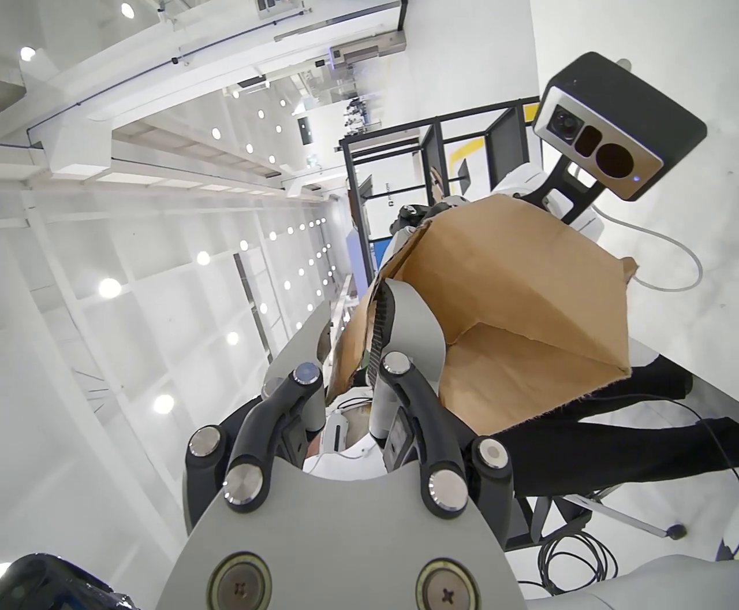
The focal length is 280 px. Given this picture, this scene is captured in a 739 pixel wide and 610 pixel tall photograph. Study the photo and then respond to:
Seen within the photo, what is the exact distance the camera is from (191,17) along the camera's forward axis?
2.80m

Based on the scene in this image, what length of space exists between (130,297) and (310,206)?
4412 mm

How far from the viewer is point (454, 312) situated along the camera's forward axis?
0.14 metres

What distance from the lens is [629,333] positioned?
35.8 centimetres

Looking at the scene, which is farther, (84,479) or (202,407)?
(202,407)

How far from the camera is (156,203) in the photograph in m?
4.11

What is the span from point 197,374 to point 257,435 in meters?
4.92

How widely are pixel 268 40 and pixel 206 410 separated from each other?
500.1cm

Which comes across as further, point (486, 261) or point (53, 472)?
point (53, 472)

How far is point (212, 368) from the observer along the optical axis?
14.593ft

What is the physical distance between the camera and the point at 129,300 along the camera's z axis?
3.67m

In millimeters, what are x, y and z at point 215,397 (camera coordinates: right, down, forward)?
(-2176, 1662, 4409)

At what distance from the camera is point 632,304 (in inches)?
13.64

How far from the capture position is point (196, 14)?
2796 mm

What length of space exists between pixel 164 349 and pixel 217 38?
3937 millimetres

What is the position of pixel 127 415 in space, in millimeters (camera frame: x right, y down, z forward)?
(-2849, 1565, 3464)

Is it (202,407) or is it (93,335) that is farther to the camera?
(202,407)
